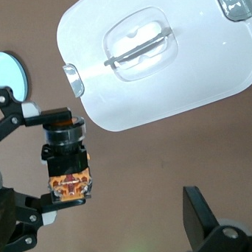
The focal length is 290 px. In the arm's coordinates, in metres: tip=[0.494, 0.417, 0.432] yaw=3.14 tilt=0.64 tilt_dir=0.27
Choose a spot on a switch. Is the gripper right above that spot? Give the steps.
Switch: at (66, 162)
Spot straight below the gripper: (228, 84)
Gap right in the picture ≈ -0.067 m
Gap up in the picture ≈ -0.020 m
Picture right, in the arm's axes = (cos(yaw), sin(yaw)) = (cos(3.14), sin(3.14)) = (-1.000, 0.002)
Picture up, in the arm's axes = (-sin(yaw), cos(yaw)) = (-0.002, -1.000)
Move = gap right * picture right + gap up * picture up = -0.067 * (-1.000, 0.002) + (-0.020) * (-0.002, -1.000) = (0.067, 0.020) m
Goal = tip + move = (0.494, 0.417) + (0.067, 0.020) = (0.561, 0.437) m
Length of the move = sqrt(0.067^2 + 0.020^2) = 0.070 m
Lined up (within 0.02 m)? 0.070 >= 0.02, so no
